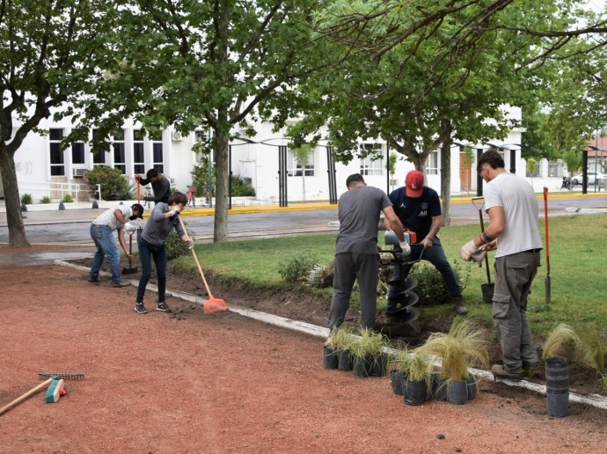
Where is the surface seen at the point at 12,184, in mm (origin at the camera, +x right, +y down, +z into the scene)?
(-7057, -1036, 19312)

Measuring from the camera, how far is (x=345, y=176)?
4475 centimetres

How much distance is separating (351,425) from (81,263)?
11.5 m

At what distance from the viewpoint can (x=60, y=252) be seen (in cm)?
1884

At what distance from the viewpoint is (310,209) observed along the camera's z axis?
34812 millimetres

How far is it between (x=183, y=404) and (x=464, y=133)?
14873 mm

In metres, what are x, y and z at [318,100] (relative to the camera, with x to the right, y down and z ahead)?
(0.36, -2.95, 18.62)

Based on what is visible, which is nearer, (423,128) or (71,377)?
(71,377)

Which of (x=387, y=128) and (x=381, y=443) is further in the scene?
(x=387, y=128)

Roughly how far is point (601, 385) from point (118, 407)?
4.03m

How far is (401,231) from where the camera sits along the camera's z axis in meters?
7.96

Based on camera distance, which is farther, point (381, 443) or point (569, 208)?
point (569, 208)

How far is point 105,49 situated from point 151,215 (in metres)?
6.24

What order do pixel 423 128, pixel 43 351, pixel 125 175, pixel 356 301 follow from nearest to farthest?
1. pixel 43 351
2. pixel 356 301
3. pixel 423 128
4. pixel 125 175

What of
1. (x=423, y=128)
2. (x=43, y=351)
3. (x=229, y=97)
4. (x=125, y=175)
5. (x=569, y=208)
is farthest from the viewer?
(x=125, y=175)

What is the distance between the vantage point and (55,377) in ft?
23.4

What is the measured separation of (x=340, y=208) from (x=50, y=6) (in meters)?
12.4

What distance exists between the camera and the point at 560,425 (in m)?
5.84

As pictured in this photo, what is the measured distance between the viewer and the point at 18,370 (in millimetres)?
7531

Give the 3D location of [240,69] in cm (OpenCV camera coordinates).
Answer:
(-123, -308, 1560)

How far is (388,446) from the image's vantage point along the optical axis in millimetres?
5426

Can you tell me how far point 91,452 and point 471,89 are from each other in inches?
484

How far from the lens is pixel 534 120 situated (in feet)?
182
